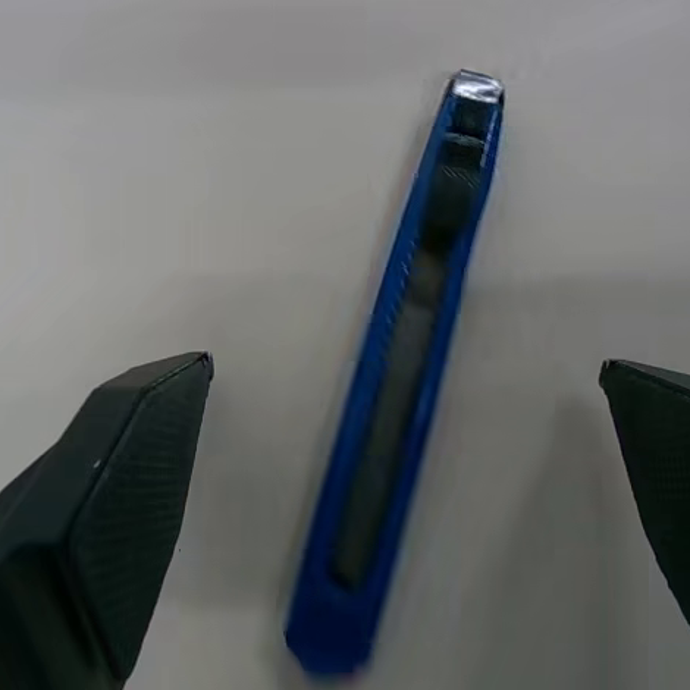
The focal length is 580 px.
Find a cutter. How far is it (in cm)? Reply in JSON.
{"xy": [404, 367], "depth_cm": 10.3}
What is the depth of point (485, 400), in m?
0.107
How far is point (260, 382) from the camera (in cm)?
10.9
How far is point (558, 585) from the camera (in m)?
0.094
